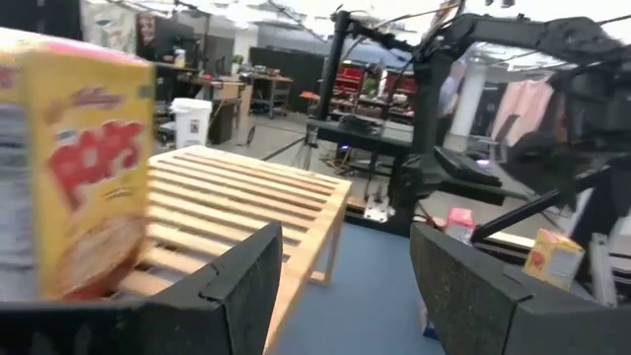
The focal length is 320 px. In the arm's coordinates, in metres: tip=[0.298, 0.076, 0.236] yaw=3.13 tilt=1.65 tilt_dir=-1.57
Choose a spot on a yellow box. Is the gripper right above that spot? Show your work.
Yellow box: at (94, 198)
Going straight down, the gripper lands: below the image
Offset right in the image ~ -0.116 m
Offset up in the image ~ 0.043 m
Image right, in the arm's axes = (cos(yaw), sin(yaw)) = (cos(3.13), sin(3.13)) = (-1.000, 0.012)
Image up, in the arm's axes = (-sin(yaw), cos(yaw)) = (-0.012, -1.000)
Move = offset right * image right + offset up * image up = -0.116 * (-1.000, 0.012) + 0.043 * (-0.012, -1.000) = (0.115, -0.044) m
Goal = tip + move = (0.298, 0.076) + (0.115, -0.044) = (0.413, 0.032) m
Distance to move = sqrt(0.115**2 + (-0.044)**2) = 0.123 m
Lined up (within 0.02 m)? 0.123 >= 0.02, so no
